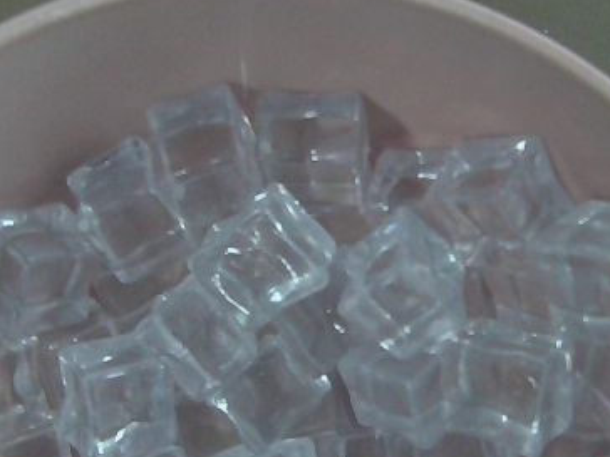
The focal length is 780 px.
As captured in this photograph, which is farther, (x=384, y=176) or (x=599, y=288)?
(x=384, y=176)

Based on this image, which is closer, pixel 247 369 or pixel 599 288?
pixel 599 288

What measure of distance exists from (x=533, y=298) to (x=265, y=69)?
7.7 centimetres

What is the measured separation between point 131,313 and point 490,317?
0.084 m

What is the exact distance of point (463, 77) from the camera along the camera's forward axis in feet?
0.518

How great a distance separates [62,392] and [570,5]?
18.3cm

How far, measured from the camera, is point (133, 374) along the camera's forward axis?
7.16 inches

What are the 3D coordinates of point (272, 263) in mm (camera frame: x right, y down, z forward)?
(-7, 8, 179)

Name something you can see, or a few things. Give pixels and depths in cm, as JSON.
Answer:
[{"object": "ice", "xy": [282, 392], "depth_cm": 18.3}]

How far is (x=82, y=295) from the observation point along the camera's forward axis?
183 millimetres

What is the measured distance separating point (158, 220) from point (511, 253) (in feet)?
0.263

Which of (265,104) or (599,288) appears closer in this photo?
(599,288)

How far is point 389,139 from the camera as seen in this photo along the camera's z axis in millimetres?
186

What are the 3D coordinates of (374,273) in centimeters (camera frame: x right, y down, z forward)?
(1.6, 1.0, 17.5)

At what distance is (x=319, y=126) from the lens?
0.590ft

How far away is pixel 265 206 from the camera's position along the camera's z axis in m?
0.179

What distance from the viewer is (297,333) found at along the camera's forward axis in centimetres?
18.3

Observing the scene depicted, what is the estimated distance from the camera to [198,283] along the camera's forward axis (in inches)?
7.06
